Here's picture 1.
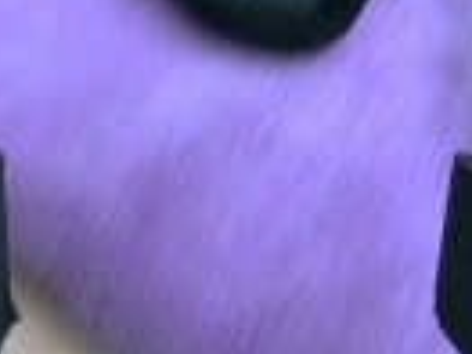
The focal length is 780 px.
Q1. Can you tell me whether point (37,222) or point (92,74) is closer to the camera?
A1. Point (37,222)

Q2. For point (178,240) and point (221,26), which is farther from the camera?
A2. Point (221,26)

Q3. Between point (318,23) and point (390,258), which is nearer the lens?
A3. Point (390,258)

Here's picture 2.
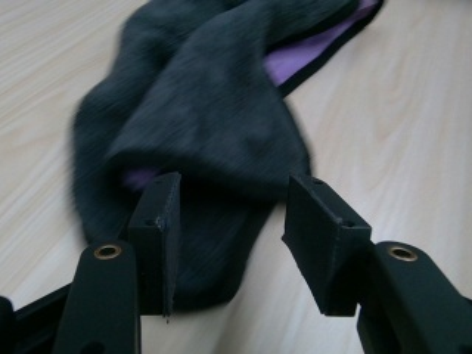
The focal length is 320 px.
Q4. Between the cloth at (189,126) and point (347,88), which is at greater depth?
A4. Point (347,88)

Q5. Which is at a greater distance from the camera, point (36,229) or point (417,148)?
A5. Point (417,148)

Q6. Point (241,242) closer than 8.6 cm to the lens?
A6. No

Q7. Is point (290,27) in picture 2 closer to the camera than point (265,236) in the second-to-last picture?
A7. No

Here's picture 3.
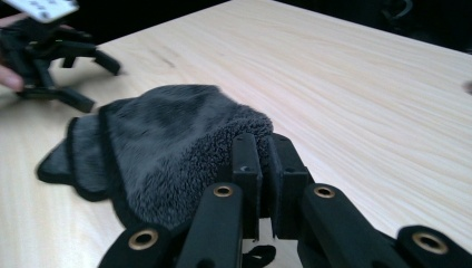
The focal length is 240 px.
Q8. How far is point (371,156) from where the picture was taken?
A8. 24.0 cm

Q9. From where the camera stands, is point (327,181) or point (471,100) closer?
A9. Point (327,181)

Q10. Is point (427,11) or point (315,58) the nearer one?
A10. Point (315,58)

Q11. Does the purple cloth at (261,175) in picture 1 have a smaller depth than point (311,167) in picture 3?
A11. Yes

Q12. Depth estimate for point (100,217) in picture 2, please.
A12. 13.2 cm

